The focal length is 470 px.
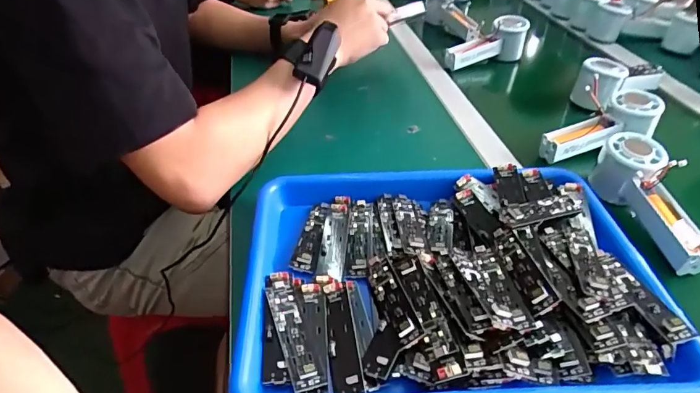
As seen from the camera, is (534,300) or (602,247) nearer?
(534,300)

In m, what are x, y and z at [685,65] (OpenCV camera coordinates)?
(0.622, -0.243, 0.869)

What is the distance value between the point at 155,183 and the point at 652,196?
1.632 feet

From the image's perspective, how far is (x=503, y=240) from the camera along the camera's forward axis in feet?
1.369

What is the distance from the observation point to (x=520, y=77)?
1045 mm

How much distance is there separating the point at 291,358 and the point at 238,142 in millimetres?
243

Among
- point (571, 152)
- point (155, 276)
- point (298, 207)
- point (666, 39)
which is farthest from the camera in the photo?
point (666, 39)

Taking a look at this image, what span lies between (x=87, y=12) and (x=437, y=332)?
40.4 cm

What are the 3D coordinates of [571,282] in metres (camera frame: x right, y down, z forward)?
(0.177, 0.069, 0.380)

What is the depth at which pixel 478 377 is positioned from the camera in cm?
32.4

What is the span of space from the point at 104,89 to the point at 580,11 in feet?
2.908

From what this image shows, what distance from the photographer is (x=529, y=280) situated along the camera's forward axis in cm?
37.2

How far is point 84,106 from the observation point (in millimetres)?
466

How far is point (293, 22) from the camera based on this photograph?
767 mm

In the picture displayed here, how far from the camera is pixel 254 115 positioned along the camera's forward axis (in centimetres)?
49.4

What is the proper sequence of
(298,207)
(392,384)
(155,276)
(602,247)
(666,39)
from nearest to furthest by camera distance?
(392,384) < (602,247) < (298,207) < (155,276) < (666,39)

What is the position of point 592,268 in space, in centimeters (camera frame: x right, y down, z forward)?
(19.5, 5.8, 38.1)

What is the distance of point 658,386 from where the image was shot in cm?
31.5

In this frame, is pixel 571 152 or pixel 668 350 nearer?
pixel 668 350

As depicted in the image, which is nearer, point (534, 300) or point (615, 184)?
point (534, 300)

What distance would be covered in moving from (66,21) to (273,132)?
0.212 m

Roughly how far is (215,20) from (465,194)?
607 mm

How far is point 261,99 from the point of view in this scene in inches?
19.69
